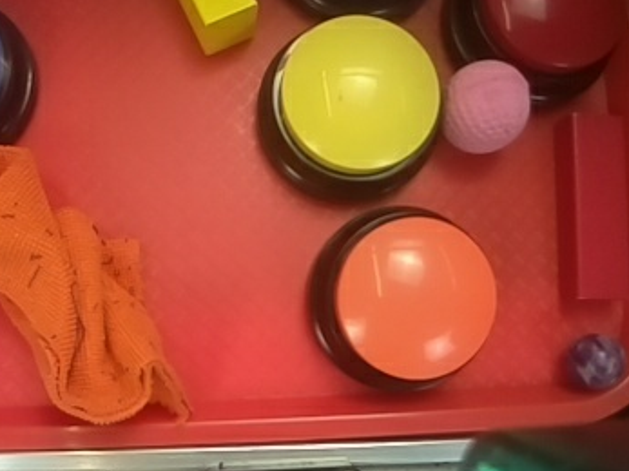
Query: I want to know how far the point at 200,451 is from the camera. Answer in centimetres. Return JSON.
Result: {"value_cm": 27.3}
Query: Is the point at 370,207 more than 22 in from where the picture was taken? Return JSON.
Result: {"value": false}
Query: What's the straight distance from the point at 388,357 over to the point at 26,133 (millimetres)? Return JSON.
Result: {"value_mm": 210}
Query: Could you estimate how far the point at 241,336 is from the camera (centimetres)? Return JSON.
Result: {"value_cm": 29.1}
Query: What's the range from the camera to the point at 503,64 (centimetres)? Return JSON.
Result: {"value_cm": 29.6}
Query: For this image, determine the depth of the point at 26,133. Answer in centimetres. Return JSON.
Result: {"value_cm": 29.3}
